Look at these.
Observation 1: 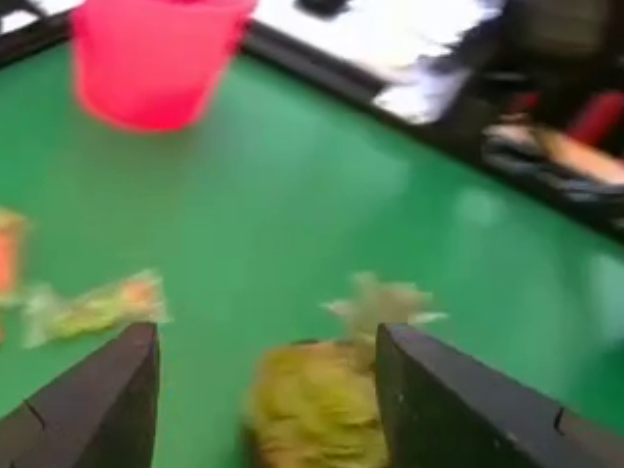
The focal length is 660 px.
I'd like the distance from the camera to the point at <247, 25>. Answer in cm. 71.1
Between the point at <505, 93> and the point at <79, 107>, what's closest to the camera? point at <79, 107>
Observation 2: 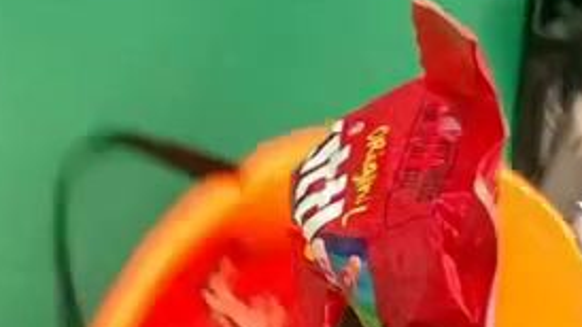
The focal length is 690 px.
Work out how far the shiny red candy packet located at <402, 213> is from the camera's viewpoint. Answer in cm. 8.5
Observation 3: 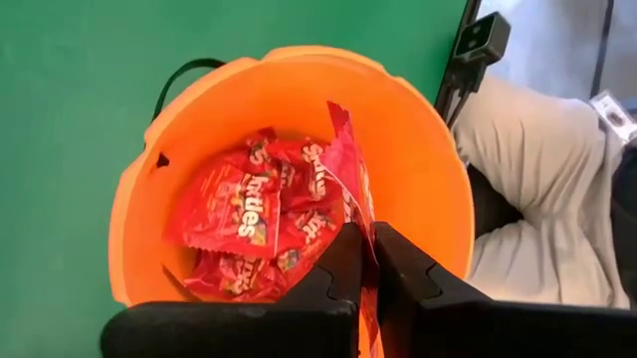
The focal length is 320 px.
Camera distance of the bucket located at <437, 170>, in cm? 18.9
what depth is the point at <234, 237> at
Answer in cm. 22.1
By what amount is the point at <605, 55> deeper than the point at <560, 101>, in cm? 144.9
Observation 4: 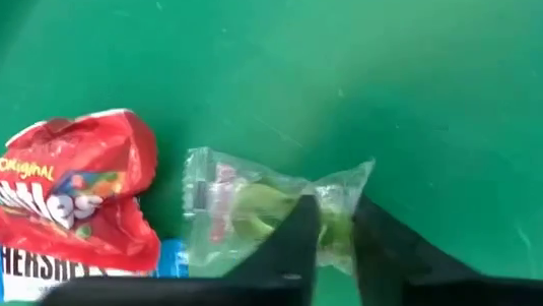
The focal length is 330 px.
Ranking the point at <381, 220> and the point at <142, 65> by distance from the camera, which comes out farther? point at <142, 65>
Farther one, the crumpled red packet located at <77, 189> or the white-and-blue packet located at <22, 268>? white-and-blue packet
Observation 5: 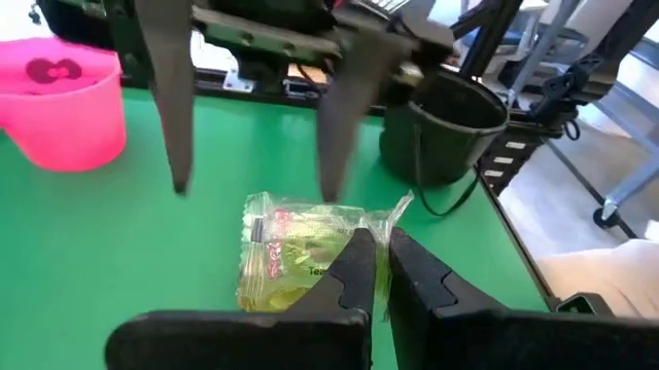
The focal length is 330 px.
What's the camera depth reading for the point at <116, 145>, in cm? 44.4
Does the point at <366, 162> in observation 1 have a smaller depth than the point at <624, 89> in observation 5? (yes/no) yes
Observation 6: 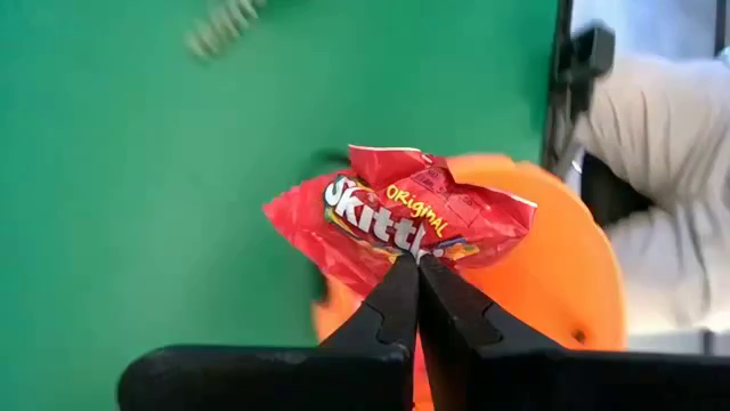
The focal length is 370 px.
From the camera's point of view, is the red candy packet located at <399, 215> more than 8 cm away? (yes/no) yes
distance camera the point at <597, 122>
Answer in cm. 71.4
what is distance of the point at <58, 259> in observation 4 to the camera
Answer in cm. 12.1
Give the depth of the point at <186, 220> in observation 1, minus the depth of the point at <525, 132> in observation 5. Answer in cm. -25.9
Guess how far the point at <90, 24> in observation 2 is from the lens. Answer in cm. 31.3
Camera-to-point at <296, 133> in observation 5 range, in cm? 56.6
